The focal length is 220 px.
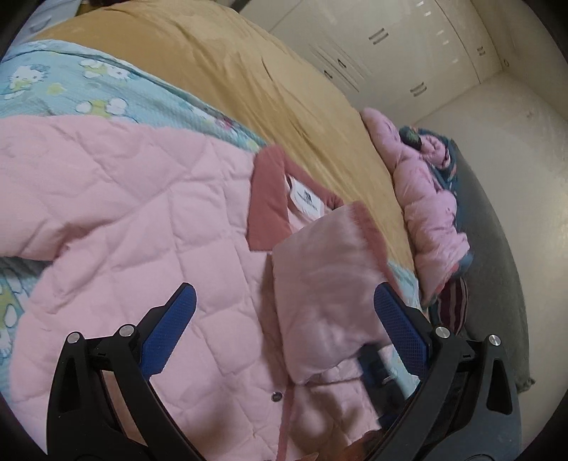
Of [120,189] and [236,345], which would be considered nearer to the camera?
[120,189]

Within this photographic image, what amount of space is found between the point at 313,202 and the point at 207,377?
1.046ft

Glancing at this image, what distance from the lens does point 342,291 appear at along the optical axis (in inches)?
7.83

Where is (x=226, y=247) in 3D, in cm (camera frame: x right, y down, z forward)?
(-6.5, 2.4, 24.1)

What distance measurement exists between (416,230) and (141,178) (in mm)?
999

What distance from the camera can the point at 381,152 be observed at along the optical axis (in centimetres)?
118.5

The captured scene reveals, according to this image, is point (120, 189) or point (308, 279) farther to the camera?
point (308, 279)

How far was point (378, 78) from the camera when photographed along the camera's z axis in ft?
6.019

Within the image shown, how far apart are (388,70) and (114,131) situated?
2586 millimetres

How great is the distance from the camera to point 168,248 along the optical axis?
191 mm

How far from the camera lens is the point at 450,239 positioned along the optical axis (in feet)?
2.343

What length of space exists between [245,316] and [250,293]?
2.8 centimetres

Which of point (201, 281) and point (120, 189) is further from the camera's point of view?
point (201, 281)

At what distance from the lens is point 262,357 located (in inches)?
8.35

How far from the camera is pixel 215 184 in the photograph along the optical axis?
0.831 ft

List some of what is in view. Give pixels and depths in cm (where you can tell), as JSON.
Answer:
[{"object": "pink quilted jacket", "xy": [142, 213], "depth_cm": 17.9}, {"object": "light blue cartoon sheet", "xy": [107, 89]}, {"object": "tan blanket", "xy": [266, 89], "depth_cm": 52.8}, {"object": "dusty-red collar", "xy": [270, 209], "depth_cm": 29.0}, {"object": "pink puffy coat", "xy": [426, 199], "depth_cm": 86.3}]

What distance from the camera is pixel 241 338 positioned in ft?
0.683

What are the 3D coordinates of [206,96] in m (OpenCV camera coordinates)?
(-0.146, -0.245, 0.342)
